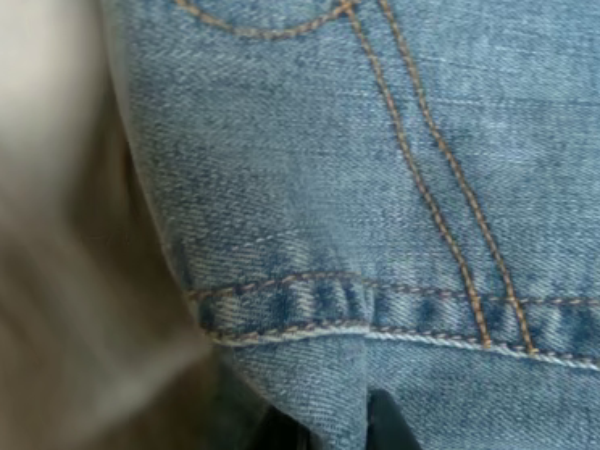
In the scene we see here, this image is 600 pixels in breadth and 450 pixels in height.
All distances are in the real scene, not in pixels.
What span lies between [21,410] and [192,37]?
0.335 feet

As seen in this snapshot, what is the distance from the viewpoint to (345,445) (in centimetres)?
7.4

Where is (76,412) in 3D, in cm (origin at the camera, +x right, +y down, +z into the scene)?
(-5.3, 4.5, 12.9)

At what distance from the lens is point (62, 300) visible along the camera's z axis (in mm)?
134

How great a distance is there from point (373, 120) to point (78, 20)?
0.09 metres

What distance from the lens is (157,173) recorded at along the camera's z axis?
134mm

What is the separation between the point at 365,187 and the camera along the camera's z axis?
0.456 feet

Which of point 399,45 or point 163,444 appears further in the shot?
point 399,45

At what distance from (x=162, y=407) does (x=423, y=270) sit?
7.3cm

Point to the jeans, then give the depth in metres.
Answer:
(497,178), 0.143 metres

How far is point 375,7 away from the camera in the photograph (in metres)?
0.15

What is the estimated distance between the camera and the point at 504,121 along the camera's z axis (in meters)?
0.15

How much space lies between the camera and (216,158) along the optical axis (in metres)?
0.13

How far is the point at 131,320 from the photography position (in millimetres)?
135

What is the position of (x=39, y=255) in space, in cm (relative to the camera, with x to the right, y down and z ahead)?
(-6.5, 0.8, 13.6)
